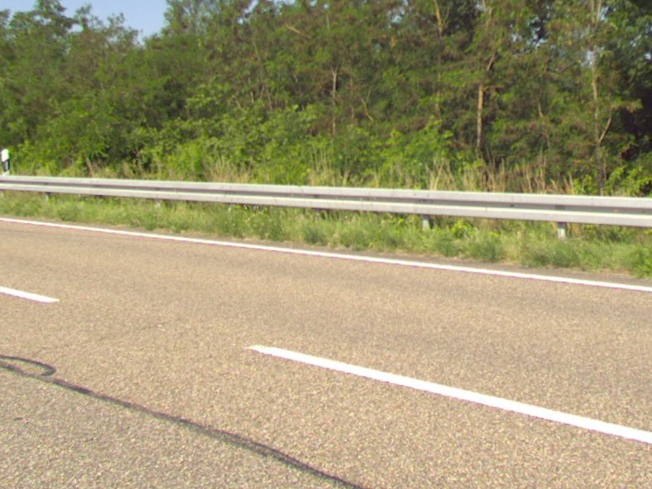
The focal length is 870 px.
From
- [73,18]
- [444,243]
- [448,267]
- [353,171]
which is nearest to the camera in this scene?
[448,267]

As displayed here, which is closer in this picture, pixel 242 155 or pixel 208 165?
pixel 208 165

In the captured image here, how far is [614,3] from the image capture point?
70.8 ft

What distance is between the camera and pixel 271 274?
982 cm

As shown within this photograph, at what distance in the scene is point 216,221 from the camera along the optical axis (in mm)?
13584

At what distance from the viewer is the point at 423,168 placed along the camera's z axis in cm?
1785

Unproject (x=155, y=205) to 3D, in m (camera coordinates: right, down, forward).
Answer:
(-3.03, -0.71, 15.72)

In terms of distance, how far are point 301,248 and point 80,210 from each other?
6329 mm

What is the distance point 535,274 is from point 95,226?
9.18m

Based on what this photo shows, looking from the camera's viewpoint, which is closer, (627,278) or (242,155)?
(627,278)

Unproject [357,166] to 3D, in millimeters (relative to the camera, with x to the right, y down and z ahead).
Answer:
(711, -1674, 19181)

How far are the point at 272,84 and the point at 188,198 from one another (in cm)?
1098

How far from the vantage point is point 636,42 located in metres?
20.2

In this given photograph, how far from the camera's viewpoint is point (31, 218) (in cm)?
1760

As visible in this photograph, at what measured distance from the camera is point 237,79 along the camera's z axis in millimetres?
25775

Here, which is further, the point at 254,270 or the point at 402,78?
the point at 402,78

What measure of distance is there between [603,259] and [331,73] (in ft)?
57.0

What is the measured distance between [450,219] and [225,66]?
805 inches

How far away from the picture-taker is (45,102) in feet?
116

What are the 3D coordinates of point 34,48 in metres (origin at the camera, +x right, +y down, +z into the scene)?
(-12.66, -8.29, 37.75)

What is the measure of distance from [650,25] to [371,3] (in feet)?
24.3

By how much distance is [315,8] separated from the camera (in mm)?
29184

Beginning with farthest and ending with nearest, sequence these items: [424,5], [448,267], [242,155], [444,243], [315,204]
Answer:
[424,5]
[242,155]
[315,204]
[444,243]
[448,267]
